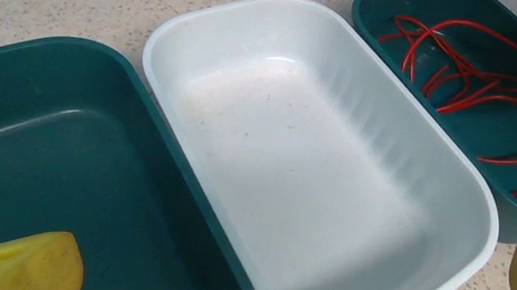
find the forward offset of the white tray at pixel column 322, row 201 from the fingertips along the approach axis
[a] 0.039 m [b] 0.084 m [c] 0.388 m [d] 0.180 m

d

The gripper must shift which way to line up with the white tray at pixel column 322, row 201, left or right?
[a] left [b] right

b

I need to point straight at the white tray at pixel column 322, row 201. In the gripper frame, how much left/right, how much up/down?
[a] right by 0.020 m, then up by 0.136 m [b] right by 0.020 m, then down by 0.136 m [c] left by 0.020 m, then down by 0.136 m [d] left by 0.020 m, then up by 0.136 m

b

